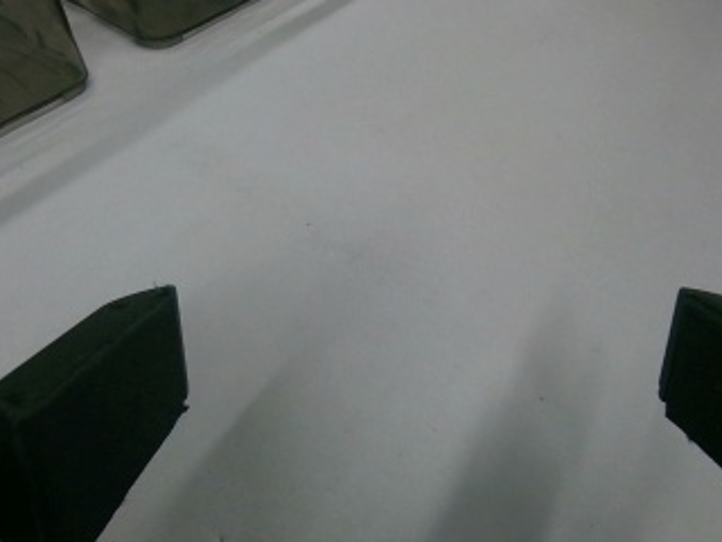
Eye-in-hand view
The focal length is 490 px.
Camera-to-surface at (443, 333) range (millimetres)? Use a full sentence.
From where the picture was taken, the surface at (443, 333) is about 134 millimeters away.
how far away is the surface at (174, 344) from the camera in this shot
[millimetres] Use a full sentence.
From the lens, the surface at (174, 344) is about 82 millimeters away.
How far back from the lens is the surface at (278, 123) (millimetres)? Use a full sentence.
The camera is separated from the surface at (278, 123) by 176 millimeters.
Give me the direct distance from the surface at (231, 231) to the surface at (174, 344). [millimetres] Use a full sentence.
Between the surface at (231, 231) and the surface at (174, 344), the distance is 70 millimeters.
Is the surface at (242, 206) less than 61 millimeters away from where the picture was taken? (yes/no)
No.
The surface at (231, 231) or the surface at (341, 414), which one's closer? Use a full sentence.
The nearer to the camera, of the surface at (341, 414) and the surface at (231, 231), is the surface at (341, 414).
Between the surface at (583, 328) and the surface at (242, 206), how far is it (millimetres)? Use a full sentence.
The 3D distance between the surface at (242, 206) and the surface at (583, 328) comes to 108 millimeters.
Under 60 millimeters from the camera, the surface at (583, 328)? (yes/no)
No.
